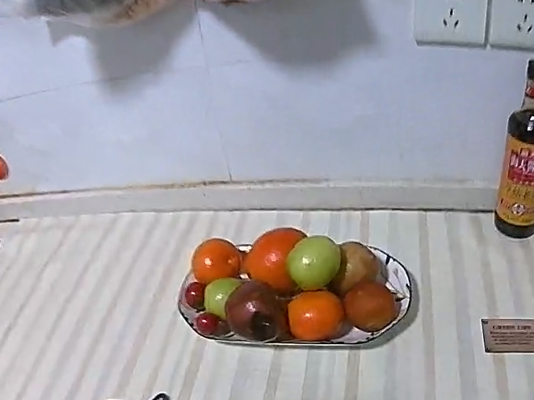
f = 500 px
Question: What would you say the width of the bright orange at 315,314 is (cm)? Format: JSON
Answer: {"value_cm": 6.0}

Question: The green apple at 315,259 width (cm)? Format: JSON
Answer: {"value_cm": 6.0}

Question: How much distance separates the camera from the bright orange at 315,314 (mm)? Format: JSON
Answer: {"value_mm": 520}

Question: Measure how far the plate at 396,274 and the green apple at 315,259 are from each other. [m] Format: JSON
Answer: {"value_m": 0.120}

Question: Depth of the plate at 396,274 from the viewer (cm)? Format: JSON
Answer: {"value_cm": 59.8}

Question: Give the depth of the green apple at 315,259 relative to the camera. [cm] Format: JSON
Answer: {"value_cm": 52.5}

